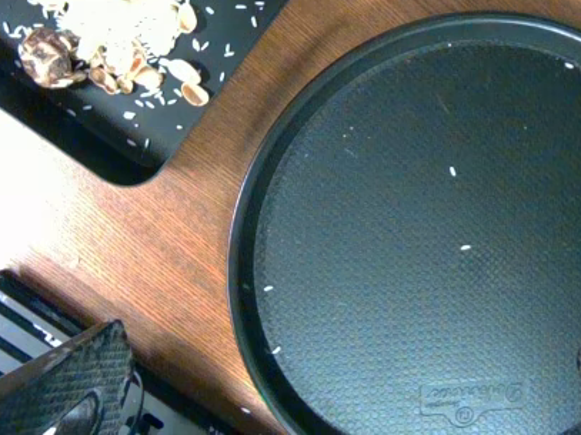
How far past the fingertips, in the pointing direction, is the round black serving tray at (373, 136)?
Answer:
It's 24.0 centimetres.
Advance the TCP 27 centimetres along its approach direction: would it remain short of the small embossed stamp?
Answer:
No
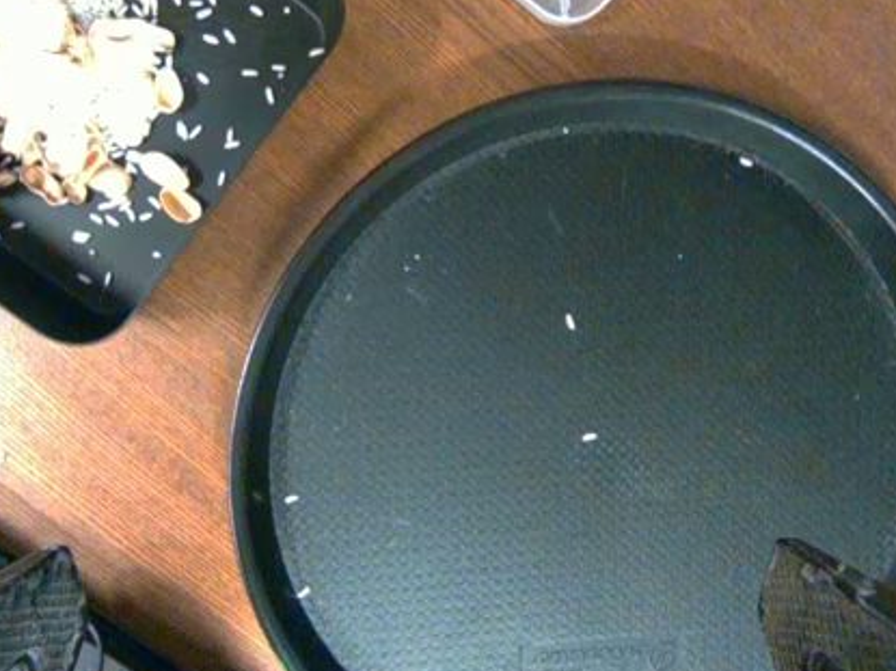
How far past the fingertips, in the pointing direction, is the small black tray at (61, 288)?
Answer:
It's 22.2 centimetres.
